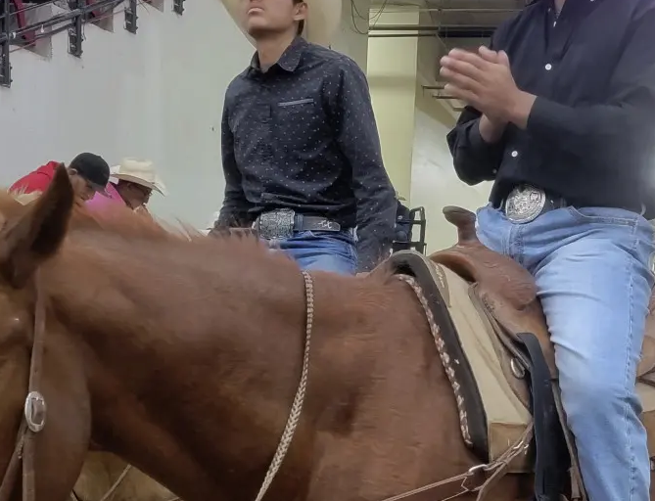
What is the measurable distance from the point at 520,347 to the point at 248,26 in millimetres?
1494

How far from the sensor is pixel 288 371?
1.49 m

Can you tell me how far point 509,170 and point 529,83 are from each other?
0.78 ft

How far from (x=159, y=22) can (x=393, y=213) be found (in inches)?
198

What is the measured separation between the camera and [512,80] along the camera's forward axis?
1727 millimetres

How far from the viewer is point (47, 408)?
4.14 ft

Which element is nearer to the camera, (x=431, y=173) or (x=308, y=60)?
(x=308, y=60)

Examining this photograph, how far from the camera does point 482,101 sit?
172cm

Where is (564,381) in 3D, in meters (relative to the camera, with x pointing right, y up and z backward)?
(0.50, -0.27, -1.65)

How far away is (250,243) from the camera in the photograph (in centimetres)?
160

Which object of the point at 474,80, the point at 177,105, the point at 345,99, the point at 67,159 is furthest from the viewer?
the point at 177,105

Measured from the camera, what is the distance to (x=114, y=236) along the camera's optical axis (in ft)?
4.76

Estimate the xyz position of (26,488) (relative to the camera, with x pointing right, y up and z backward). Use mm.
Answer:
(-461, -367, -1233)

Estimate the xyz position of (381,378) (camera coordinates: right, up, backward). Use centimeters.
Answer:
(11, -25, -155)

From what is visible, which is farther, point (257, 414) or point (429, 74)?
point (429, 74)

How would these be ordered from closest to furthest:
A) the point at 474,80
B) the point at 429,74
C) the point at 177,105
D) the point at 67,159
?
the point at 474,80
the point at 67,159
the point at 177,105
the point at 429,74

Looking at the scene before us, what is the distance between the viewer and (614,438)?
1.60 metres

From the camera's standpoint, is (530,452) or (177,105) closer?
(530,452)

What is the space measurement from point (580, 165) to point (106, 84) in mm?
5024

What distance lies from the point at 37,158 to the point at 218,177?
2.78 metres

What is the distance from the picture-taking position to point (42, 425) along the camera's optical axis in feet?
4.07

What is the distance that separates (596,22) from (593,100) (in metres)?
0.21

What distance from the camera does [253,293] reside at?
150 cm
